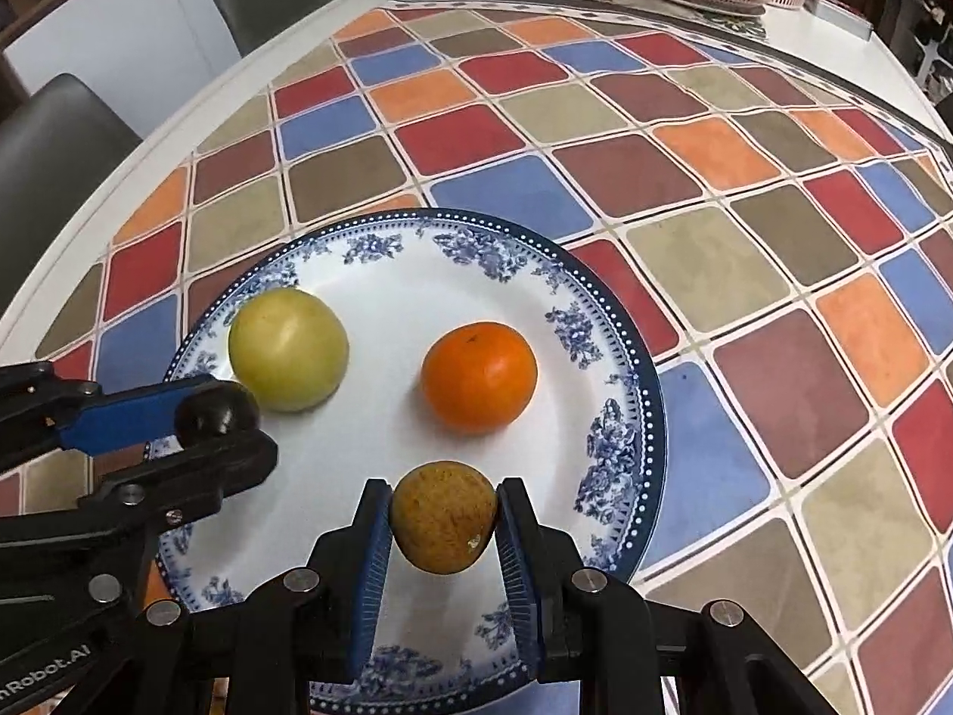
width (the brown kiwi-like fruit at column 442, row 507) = 2.5 centimeters
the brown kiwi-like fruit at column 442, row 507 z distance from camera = 10.4 centimeters
